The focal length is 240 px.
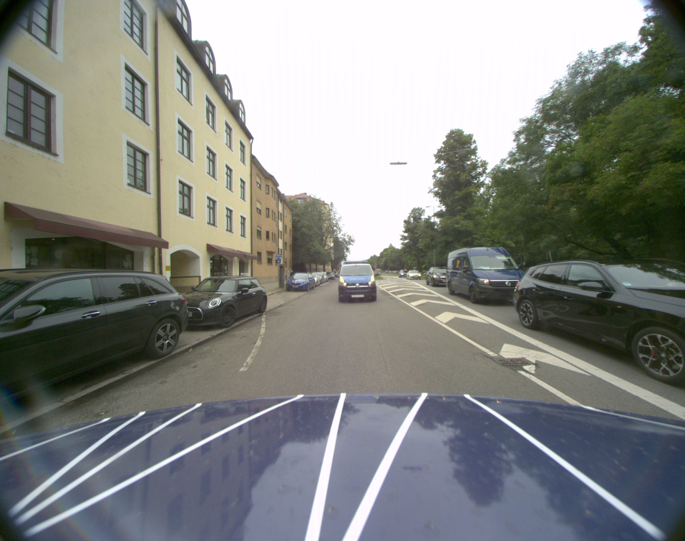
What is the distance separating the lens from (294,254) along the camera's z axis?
174 feet

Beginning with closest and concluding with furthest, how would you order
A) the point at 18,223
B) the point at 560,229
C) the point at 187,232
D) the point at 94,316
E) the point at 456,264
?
the point at 94,316 < the point at 18,223 < the point at 456,264 < the point at 187,232 < the point at 560,229

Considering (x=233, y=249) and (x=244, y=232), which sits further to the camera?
(x=244, y=232)

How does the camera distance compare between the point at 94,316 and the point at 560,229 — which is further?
the point at 560,229

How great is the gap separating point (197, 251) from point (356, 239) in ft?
138

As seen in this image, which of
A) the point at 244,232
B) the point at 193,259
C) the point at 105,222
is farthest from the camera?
the point at 244,232

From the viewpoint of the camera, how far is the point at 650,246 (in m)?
17.5

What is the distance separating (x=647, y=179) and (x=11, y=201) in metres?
18.5

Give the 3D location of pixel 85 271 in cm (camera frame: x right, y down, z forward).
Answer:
(-936, -5, 871)

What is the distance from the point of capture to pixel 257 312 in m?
8.78

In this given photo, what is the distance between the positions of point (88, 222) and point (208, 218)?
844 centimetres

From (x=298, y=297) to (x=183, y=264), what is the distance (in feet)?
24.2

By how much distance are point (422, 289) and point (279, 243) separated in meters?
22.9

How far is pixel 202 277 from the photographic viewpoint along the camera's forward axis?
15.3 m

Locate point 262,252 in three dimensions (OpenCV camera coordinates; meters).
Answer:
(-9.20, -2.26, 27.06)

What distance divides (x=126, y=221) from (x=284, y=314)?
7.63 meters

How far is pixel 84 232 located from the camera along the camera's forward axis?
7.60 metres

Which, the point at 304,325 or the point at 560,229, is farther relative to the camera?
the point at 560,229

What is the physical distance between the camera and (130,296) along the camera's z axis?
4088 mm

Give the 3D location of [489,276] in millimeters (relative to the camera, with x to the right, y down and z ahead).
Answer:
(5916, 133, 9786)

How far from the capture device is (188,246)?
13.9m

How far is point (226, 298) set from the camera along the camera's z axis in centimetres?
717

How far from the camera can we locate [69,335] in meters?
2.98
